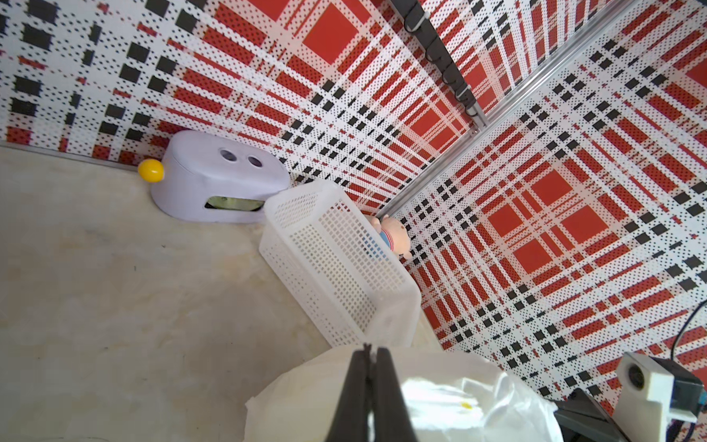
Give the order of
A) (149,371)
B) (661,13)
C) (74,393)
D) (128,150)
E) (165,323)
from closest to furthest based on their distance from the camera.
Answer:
(74,393) < (149,371) < (165,323) < (128,150) < (661,13)

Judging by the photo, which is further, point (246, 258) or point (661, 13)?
point (661, 13)

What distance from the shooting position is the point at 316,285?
0.44 meters

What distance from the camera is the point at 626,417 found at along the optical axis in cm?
26.3

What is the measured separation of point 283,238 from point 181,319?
0.17m

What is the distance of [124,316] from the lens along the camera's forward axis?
1.112ft

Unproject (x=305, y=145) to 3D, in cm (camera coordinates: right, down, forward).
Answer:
(-10.8, -16.3, 61.7)

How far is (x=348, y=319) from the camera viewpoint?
43.5 centimetres

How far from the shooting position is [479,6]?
0.48 m

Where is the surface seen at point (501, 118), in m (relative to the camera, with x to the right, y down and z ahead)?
(0.448, -0.289, 0.774)

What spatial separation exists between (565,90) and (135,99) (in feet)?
3.14

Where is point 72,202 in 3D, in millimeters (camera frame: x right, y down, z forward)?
(-363, -24, 368)

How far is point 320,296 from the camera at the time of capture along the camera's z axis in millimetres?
455

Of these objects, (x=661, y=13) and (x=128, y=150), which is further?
(x=661, y=13)

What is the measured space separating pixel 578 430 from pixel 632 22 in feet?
2.90

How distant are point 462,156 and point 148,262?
833 mm

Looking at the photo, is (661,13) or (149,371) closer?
(149,371)

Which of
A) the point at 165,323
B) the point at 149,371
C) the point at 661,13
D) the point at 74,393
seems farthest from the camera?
the point at 661,13

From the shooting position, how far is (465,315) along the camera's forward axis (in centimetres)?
81.7

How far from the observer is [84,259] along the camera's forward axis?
0.34 m

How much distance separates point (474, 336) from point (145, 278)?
0.81 metres

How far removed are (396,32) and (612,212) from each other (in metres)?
0.64

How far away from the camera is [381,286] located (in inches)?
26.37
